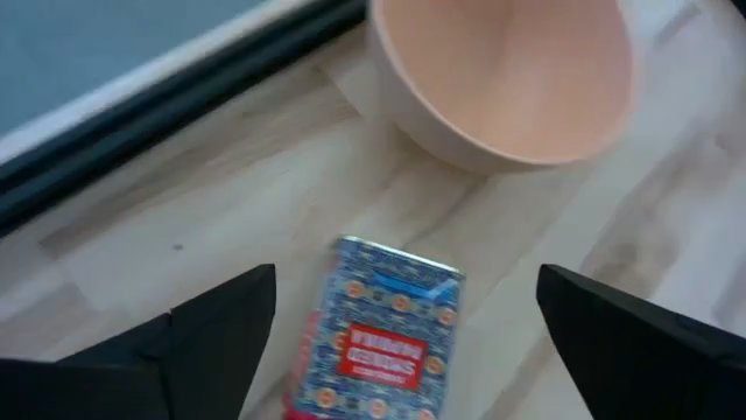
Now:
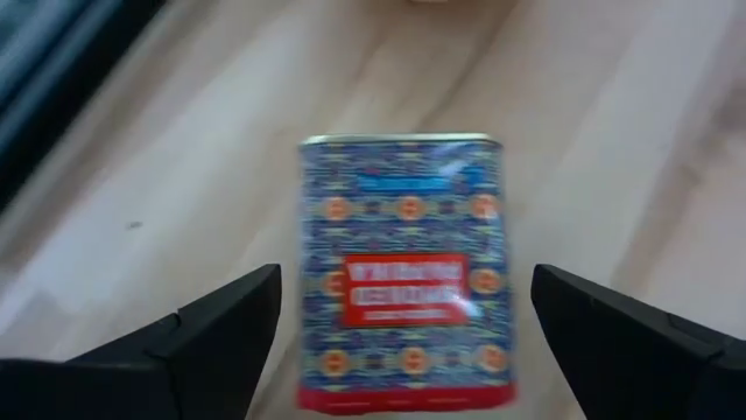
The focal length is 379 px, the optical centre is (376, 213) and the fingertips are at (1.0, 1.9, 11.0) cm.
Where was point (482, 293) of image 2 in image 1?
[430, 372]
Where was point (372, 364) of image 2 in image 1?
[350, 404]
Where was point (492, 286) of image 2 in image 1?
[437, 369]
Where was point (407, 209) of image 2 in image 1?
[399, 303]
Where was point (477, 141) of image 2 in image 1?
[453, 273]
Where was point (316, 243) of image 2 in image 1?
[335, 309]
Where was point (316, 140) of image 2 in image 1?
[354, 239]
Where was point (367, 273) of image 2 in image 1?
[362, 339]
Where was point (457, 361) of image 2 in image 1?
[404, 415]
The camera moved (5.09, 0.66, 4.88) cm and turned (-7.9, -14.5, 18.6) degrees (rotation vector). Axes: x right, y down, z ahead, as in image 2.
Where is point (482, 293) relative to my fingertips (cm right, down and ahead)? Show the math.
Match in image 1: (430, 372)
Lens distortion: small
Without the rotation = (430, 372) rotated by (7.9, 14.5, -18.6) degrees = (571, 283)
Parallax in x = 571 − 482 = 89 px
Pixels from centre = 571 − 376 = 195 px
Depth = (focal length × move right − pixels from centre × move ahead) / parallax = (379 × 5.09 − 195 × 4.88) / 89 = (1929.11 − 951.6) / 89 = 977.51 / 89 = 11.0 cm
Right of the camera = (x − centre x) × depth / focal length = (482 − 376) × 11.0 / 379 = 3.1 cm
Down from the camera = (y − centre y) × depth / focal length = (293 − 213) × 11.0 / 379 = 2.3 cm
From the fingertips = (right, down, depth) − fingertips = (3.1, 2.3, 11.0) − (1.0, 1.9, 11.0) = (2.1, 0.4, 0.0) cm
Is that point where the fingertips would close? maybe
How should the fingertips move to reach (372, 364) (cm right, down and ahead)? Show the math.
Match in image 1: (350, 404)
Lens distortion: small
Without the rotation = (350, 404) rotated by (7.9, 14.5, -18.6) degrees = (497, 331)
Parallax in x = 497 − 372 = 125 px
Pixels from centre = 497 − 376 = 121 px
Depth = (focal length × move right − pixels from centre × move ahead) / parallax = (379 × 5.09 − 121 × 4.88) / 125 = (1929.11 − 590.48) / 125 = 1338.63 / 125 = 10.7 cm
Right of the camera = (x − centre x) × depth / focal length = (372 − 376) × 10.7 / 379 = -0.1 cm
Down from the camera = (y − centre y) × depth / focal length = (364 − 213) × 10.7 / 379 = 4.3 cm
From the fingertips = (right, down, depth) − fingertips = (-0.1, 4.3, 10.7) − (1.0, 1.9, 11.0) = (-1.1, 2.4, -0.3) cm
Is that point where the fingertips would close? no
